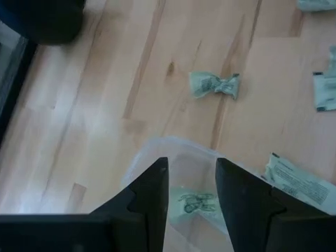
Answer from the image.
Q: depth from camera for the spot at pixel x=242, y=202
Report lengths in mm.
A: It's roughly 74 millimetres from the lens.
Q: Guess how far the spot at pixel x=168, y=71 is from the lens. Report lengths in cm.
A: Somewhere near 26.5 centimetres.
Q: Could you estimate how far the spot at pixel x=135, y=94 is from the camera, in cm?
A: Roughly 27.8 centimetres.
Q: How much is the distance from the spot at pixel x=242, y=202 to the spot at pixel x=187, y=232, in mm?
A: It comes to 157 millimetres.
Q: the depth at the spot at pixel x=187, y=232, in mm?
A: Somewhere near 211 millimetres.
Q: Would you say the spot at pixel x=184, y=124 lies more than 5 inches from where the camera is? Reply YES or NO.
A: YES
